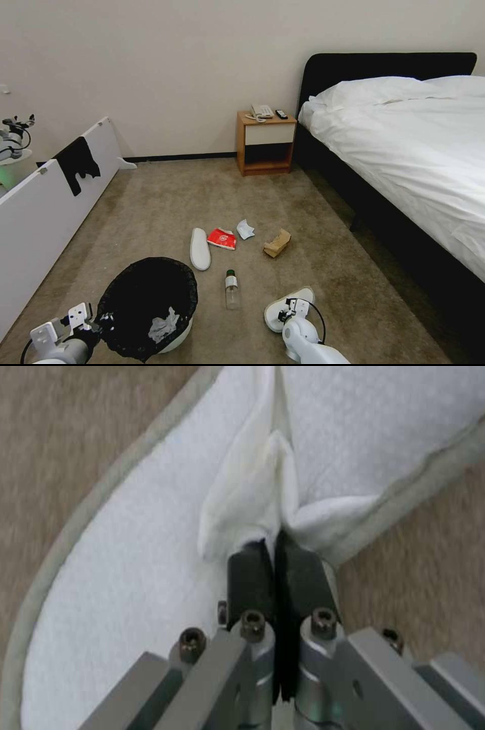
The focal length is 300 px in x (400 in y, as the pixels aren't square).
Q1. What's the distance to the slipper at (148, 585) from the camera position? No need to be exact.
A1. 14 centimeters

Q2. Could you estimate how far the surface at (163, 503) is from the camera? No need to be exact.
A2. 15 centimeters

Q3. Report the depth value at the surface at (218, 578). No need to be exact.
A3. 14 centimeters

Q4. In this picture, how far from the camera is the surface at (272, 500)? No need to be exact.
A4. 13 centimeters

Q5. Are the camera and the surface at (75, 715) more than 10 centimeters apart? Yes or no?
A5. yes

Q6. If I'm looking through this camera, how far away is the surface at (208, 458)? No need to be exact.
A6. 14 centimeters

Q7. is the surface at (119, 595) closer than 10 centimeters to the camera
Yes or no?
A7. no

Q8. In this image, is the surface at (181, 567) over 8 centimeters away from the camera? Yes or no?
A8. yes

